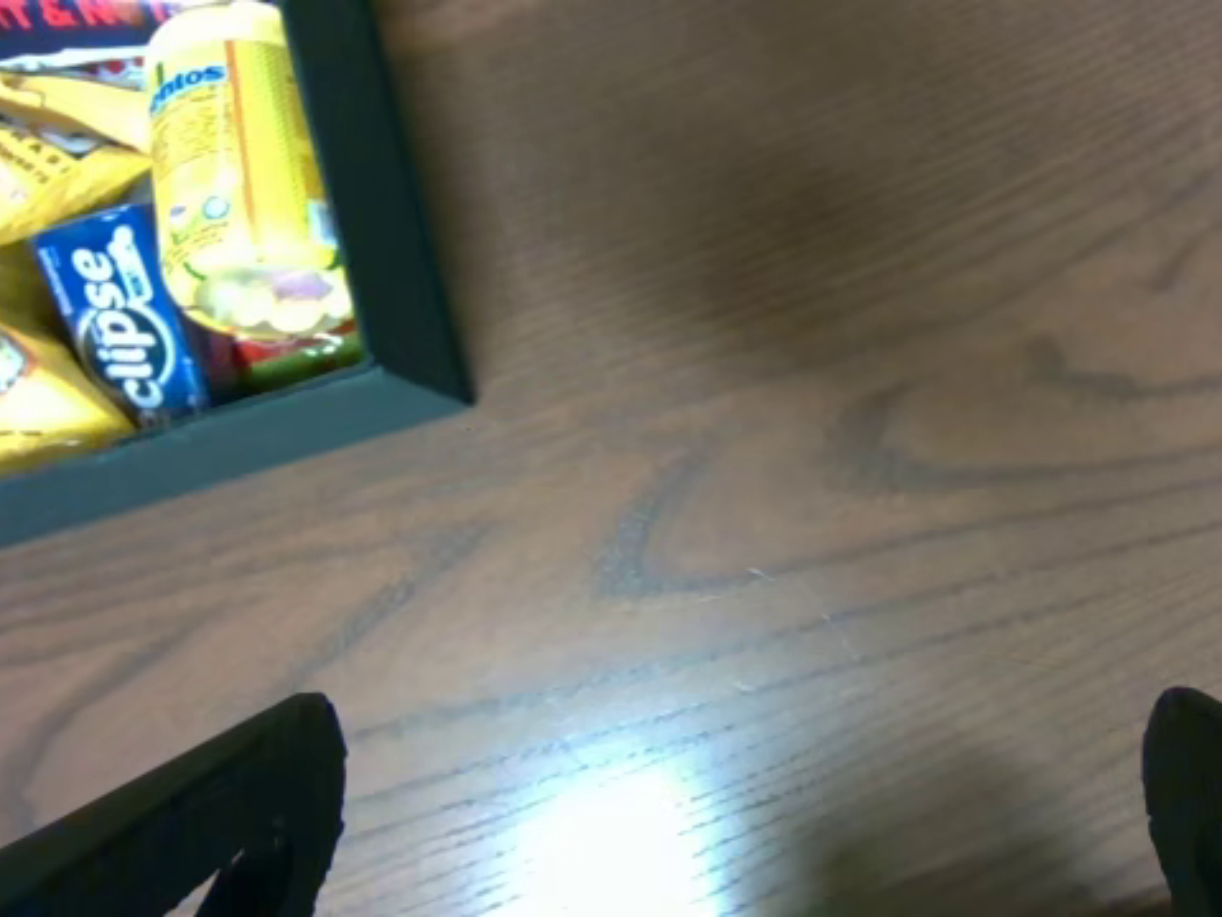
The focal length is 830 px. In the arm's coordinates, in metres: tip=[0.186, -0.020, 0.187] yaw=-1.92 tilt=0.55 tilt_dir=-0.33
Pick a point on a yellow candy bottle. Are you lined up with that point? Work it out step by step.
Yellow candy bottle: pixel (245, 220)
Going straight down, the gripper lands at: (744, 619)
Error right in the image ≈ -0.139 m
Error up in the image ≈ 0.115 m
Image right, in the arm's axes = (cos(yaw), sin(yaw)) = (cos(-1.92), sin(-1.92)) = (-0.342, -0.940)
Image up, in the arm's axes = (-sin(yaw), cos(yaw)) = (0.940, -0.342)
Move = error right × image right + error up × image up = -0.139 × (-0.342, -0.940) + 0.115 × (0.940, -0.342) = (0.156, 0.091) m
New position = tip + move = (0.186, -0.020) + (0.156, 0.091) = (0.342, 0.071) m
Length of the move = √(0.156² + 0.091²) = 0.181 m
Lined up (within 0.02 m)? 0.181 ≥ 0.02, so no
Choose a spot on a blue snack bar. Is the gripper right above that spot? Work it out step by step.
Blue snack bar: pixel (98, 250)
Going straight down, the gripper lands at: (744, 619)
Error right in the image ≈ -0.198 m
Error up in the image ≈ 0.114 m
Image right, in the arm's axes = (cos(yaw), sin(yaw)) = (cos(-1.92), sin(-1.92)) = (-0.342, -0.940)
Image up, in the arm's axes = (-sin(yaw), cos(yaw)) = (0.940, -0.342)
Move = error right × image right + error up × image up = -0.198 × (-0.342, -0.940) + 0.114 × (0.940, -0.342) = (0.175, 0.147) m
New position = tip + move = (0.186, -0.020) + (0.175, 0.147) = (0.361, 0.127) m
Length of the move = √(0.175² + 0.147²) = 0.229 m
Lined up (within 0.02 m)? 0.229 ≥ 0.02, so no
